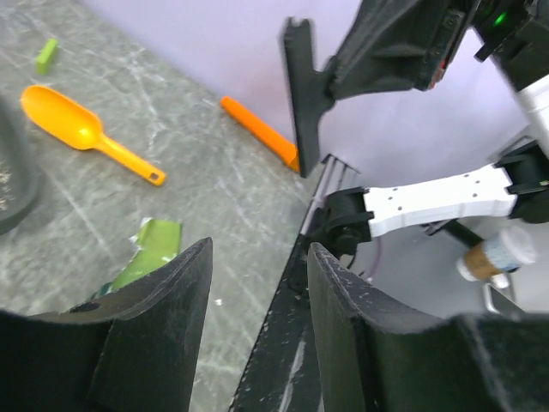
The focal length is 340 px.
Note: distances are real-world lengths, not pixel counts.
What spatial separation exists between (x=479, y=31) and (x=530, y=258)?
0.579 meters

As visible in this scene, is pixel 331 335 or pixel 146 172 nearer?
pixel 331 335

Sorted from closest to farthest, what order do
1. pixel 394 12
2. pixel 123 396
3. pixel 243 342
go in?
1. pixel 123 396
2. pixel 394 12
3. pixel 243 342

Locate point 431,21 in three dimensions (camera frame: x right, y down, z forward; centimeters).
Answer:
(9.9, -11.6, 20.8)

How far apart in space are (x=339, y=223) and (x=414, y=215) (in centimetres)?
10.8

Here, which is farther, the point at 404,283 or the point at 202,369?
the point at 404,283

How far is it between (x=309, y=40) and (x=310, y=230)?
1.632 feet

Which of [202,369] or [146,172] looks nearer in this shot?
[202,369]

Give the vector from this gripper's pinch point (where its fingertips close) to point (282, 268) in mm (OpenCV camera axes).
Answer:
(22, 84, 421)

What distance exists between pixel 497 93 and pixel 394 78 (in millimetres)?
521

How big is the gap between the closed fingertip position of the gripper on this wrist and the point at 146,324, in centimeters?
8.0

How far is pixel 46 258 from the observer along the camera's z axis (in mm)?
418

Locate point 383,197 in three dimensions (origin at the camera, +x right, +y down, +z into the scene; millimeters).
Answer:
(165, -15, 500)

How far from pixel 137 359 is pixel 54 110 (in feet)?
1.792

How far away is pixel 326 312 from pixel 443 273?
0.764 metres

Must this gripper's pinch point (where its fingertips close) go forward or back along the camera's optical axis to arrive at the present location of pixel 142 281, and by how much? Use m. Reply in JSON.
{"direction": "back", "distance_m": 0.054}

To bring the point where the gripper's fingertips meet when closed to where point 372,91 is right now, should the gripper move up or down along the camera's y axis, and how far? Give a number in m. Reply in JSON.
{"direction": "up", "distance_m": 0.096}

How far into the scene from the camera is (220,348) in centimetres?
45.1

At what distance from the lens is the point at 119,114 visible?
60.2 cm

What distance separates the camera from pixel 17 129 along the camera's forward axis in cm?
43.2

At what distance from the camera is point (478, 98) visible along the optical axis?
628 mm

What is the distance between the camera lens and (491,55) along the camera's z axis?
0.285m

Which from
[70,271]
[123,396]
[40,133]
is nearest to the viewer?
[123,396]

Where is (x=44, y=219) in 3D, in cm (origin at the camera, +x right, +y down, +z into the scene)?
(-30.6, 1.5, 44.3)

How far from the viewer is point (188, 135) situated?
2.130ft

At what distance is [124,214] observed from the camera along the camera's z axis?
49.9cm

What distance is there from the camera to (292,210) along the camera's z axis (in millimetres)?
659
